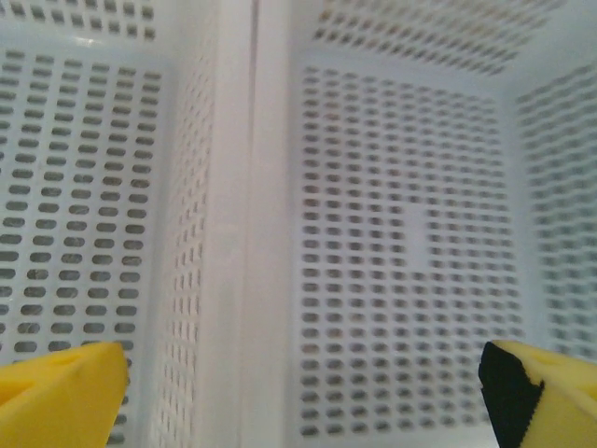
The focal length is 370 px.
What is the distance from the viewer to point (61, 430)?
0.239 feet

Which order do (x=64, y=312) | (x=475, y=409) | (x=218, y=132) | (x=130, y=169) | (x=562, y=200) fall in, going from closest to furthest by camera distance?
(x=218, y=132) → (x=64, y=312) → (x=130, y=169) → (x=475, y=409) → (x=562, y=200)

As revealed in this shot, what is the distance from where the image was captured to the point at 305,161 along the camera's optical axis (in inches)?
10.06

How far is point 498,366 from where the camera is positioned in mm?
85

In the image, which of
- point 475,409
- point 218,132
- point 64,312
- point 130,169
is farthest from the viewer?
point 475,409

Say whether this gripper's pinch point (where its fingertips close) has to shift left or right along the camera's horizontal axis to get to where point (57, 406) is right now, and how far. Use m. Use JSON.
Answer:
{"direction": "left", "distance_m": 0.048}

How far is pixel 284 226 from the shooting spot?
138 mm

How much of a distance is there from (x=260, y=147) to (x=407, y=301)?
16.3 centimetres

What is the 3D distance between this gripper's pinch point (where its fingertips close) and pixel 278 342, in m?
0.036

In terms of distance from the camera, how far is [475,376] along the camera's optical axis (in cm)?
25.1

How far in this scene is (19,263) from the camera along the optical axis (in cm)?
19.8

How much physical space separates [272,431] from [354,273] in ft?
0.463

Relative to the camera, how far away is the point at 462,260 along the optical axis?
26.9cm

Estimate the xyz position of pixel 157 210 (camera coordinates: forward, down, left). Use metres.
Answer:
(0.224, -0.009, 0.084)

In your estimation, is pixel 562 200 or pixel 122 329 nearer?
pixel 122 329

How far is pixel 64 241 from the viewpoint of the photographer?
0.208m

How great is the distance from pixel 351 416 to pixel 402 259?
0.353ft

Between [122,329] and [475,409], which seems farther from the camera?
[475,409]

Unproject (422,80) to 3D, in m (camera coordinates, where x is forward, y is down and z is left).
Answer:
(0.295, -0.117, -0.104)

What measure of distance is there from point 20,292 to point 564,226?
365 millimetres

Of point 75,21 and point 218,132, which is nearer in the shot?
point 218,132

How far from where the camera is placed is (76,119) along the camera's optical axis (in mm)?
223

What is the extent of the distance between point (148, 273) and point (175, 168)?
0.064m

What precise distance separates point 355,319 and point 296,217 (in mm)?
77

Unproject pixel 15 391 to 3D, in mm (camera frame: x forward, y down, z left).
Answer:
(71, 33, 55)

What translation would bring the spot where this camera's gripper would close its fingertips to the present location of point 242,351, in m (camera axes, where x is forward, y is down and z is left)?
(0.033, 0.009, 0.019)

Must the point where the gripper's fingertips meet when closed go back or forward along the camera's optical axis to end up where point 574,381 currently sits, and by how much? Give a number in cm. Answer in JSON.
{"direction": "back", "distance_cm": 2.5}
